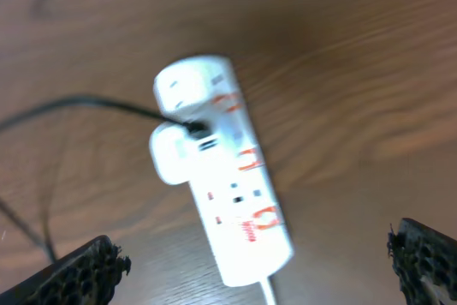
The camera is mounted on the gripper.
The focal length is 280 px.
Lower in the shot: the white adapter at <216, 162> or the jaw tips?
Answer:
The jaw tips.
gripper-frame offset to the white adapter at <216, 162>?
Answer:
0.023 meters to the left; 0.030 meters down; 0.124 meters forward.
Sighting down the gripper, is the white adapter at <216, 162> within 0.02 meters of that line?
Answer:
No.
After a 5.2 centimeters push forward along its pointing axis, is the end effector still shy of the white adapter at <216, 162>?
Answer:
Yes.
